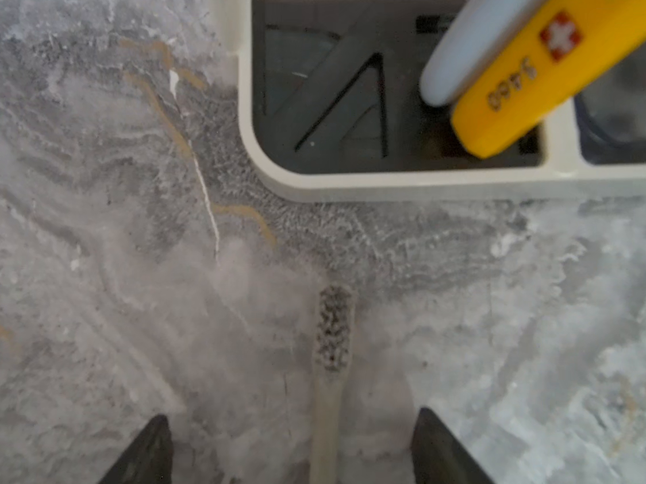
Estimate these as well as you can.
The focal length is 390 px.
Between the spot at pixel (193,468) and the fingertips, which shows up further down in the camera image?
In the camera image, the spot at pixel (193,468) appears further down.
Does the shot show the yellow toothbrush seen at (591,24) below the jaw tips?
No.
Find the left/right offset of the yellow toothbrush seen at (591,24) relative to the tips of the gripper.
From here, 43 millimetres to the right.
